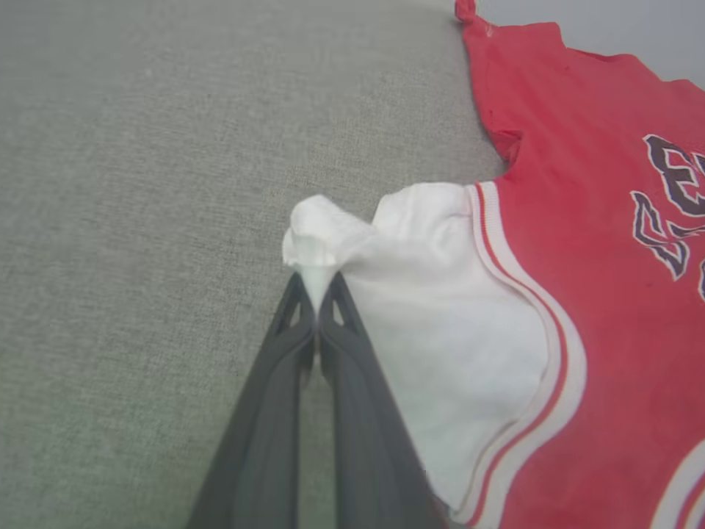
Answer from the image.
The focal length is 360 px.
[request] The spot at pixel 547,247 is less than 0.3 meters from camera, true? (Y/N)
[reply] Y
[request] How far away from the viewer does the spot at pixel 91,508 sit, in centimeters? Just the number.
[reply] 11.0
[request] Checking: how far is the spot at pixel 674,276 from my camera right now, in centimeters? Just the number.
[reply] 20.0
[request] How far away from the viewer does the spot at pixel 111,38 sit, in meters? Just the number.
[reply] 0.213
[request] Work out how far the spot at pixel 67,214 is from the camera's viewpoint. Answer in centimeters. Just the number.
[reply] 14.8
